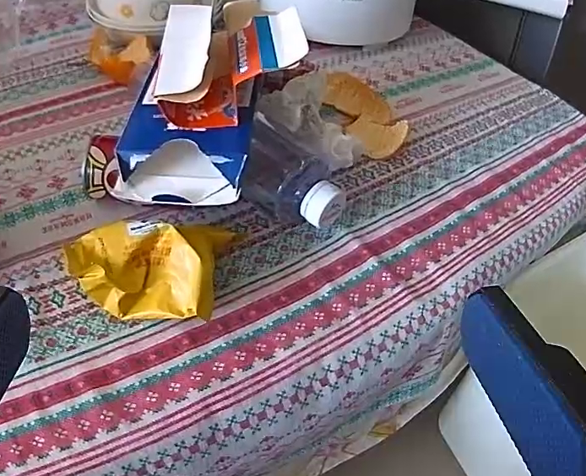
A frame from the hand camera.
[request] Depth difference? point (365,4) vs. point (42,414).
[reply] 10.7 inches
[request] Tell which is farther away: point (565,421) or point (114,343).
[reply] point (114,343)
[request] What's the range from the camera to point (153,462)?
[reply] 10.8 inches
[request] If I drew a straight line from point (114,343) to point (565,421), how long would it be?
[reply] 11.5 inches
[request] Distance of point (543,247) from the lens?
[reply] 16.2 inches
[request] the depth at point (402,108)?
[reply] 20.5 inches
